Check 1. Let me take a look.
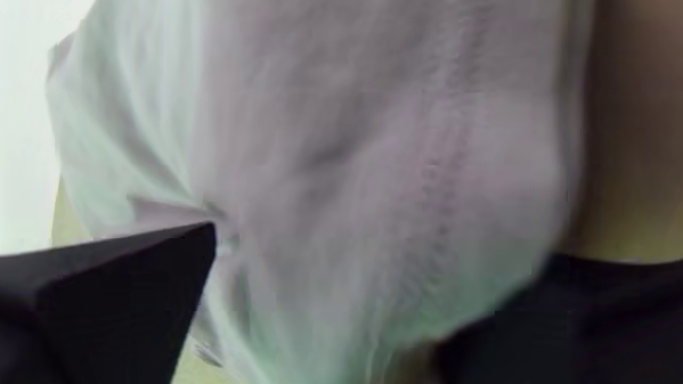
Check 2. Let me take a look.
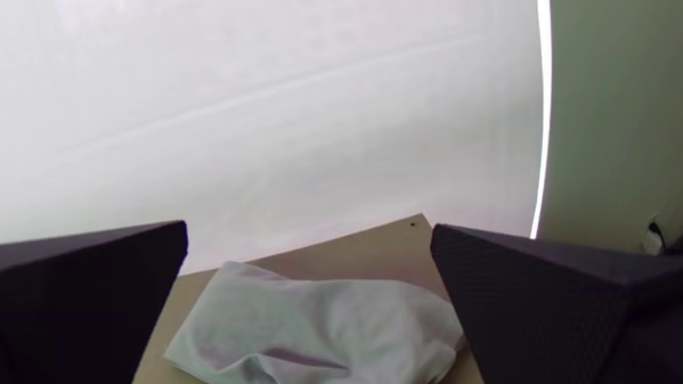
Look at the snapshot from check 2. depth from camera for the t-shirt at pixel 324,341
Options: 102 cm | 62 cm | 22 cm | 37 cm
37 cm
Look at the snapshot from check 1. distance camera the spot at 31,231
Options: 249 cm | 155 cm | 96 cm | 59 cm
59 cm
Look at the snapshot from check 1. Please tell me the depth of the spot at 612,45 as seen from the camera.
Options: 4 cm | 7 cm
7 cm
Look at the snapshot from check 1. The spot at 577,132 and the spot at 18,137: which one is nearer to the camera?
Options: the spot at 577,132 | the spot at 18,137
the spot at 577,132
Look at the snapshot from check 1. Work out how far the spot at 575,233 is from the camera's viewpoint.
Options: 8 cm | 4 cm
8 cm
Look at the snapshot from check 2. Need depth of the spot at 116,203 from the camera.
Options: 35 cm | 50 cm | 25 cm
50 cm
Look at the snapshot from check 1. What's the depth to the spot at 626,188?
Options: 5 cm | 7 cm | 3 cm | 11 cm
7 cm
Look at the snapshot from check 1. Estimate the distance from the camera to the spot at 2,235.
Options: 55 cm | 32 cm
55 cm
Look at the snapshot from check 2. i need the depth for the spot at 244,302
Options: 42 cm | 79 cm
42 cm
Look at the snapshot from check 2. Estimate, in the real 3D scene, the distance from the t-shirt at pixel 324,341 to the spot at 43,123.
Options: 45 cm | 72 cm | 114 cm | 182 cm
45 cm
